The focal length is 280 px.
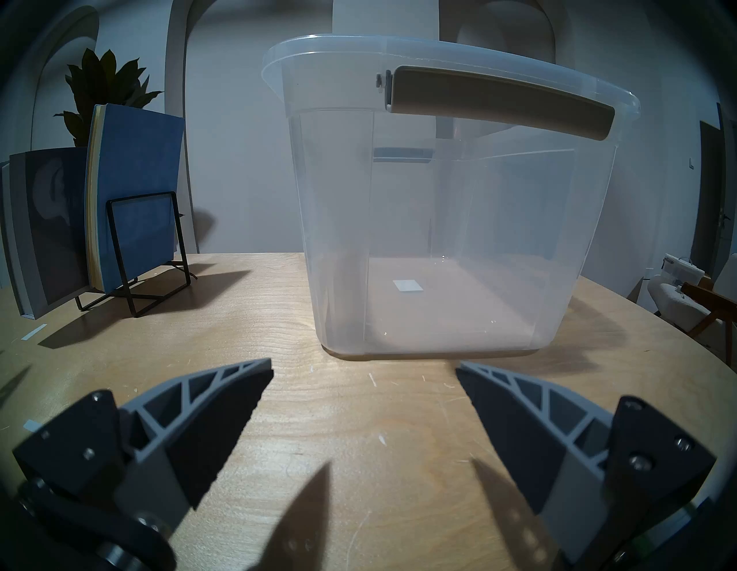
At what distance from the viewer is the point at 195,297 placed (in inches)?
14.47

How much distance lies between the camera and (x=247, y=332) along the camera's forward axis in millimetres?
283

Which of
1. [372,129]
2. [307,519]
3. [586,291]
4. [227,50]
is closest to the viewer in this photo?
[307,519]

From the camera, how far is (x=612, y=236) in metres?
1.563

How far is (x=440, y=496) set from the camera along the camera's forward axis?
0.423ft

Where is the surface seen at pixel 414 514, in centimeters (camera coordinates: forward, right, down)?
(12.1, 2.4, 11.1)

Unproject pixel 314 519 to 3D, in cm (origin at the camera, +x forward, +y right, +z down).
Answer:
(11.8, -2.4, 11.2)

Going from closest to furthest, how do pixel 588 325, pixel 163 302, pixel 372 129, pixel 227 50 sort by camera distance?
pixel 372 129 < pixel 588 325 < pixel 163 302 < pixel 227 50

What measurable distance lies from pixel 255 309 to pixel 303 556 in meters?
0.272

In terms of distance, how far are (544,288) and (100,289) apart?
48.0 cm

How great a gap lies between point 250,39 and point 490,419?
182.8 centimetres

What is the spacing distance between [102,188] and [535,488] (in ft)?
1.397

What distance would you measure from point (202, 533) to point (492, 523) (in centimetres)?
13.7

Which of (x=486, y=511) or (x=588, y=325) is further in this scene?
(x=588, y=325)

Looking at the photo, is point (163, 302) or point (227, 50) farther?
point (227, 50)

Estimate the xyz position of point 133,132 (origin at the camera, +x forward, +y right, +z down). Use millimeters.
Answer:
(273, -269, -178)

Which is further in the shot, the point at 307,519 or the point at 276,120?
the point at 276,120

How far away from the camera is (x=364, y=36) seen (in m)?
0.134

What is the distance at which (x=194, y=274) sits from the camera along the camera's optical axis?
1.497 feet

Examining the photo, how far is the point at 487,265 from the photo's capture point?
0.671 ft

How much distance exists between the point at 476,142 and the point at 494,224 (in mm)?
57

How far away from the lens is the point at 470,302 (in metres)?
0.219

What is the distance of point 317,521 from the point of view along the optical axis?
117 millimetres
